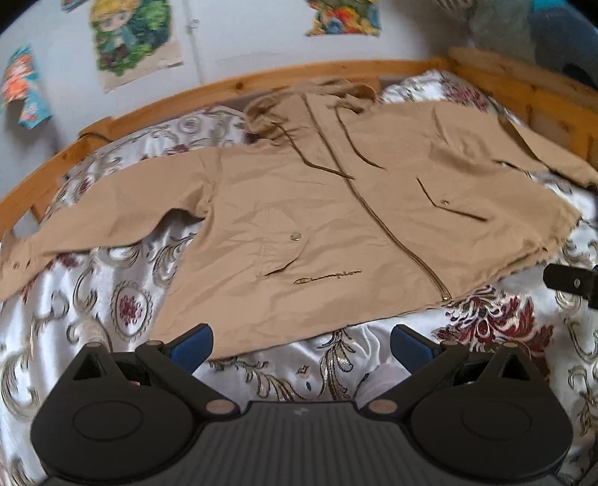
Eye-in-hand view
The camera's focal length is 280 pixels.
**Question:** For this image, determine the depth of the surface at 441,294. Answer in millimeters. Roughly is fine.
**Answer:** 280 mm

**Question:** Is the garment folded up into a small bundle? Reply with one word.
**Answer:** No

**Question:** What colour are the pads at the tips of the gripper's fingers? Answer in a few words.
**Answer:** Blue

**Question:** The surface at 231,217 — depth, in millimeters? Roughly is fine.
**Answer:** 483 mm

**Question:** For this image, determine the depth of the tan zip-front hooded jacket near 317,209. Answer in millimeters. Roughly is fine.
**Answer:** 481 mm

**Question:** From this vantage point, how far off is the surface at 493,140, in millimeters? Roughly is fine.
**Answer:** 488 mm

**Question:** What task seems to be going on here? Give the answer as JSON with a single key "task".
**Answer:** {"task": "handling or folding a garment laid out on a bed"}

